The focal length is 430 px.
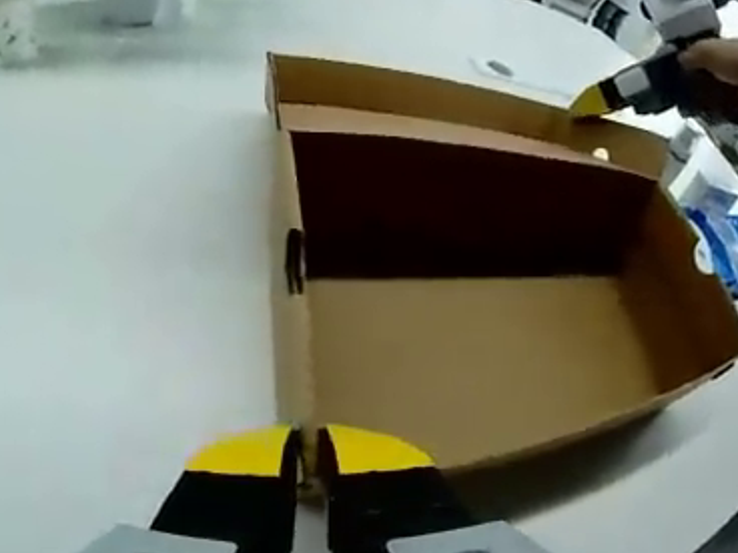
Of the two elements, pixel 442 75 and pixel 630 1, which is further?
pixel 630 1

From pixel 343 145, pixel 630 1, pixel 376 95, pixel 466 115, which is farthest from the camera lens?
pixel 630 1

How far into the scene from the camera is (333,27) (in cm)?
48.5

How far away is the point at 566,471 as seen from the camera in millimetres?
222

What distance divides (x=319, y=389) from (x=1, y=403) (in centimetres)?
17.7

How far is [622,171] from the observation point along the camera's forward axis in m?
0.253

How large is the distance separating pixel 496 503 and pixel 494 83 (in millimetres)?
482

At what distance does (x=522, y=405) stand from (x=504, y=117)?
0.907 ft

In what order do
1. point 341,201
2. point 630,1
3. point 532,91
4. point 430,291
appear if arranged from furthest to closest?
point 630,1 > point 532,91 > point 430,291 > point 341,201

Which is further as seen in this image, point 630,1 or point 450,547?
point 630,1

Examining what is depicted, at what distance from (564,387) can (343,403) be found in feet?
0.459

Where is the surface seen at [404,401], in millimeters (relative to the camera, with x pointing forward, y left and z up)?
(212, -19, -64)

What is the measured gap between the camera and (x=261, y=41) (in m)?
0.420

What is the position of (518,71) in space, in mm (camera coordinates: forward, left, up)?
(545, -230, 294)

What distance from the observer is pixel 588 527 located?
20.3 centimetres

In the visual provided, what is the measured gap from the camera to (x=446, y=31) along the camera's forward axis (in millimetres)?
573

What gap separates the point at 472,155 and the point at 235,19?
41.3cm

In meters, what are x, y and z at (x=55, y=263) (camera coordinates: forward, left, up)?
(0.210, 0.193, 0.004)

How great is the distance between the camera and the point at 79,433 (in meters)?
0.165

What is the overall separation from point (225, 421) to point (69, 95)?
0.338 meters

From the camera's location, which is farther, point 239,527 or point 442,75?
point 442,75

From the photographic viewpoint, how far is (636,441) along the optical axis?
244 mm

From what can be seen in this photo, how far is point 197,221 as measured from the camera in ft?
0.845
